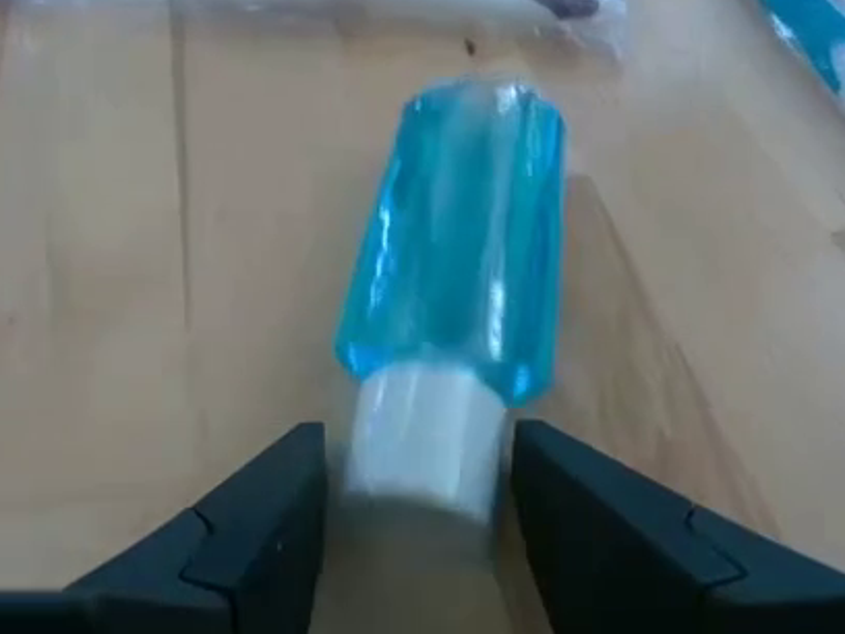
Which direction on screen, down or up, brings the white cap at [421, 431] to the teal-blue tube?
up
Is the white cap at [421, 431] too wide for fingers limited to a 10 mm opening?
Yes
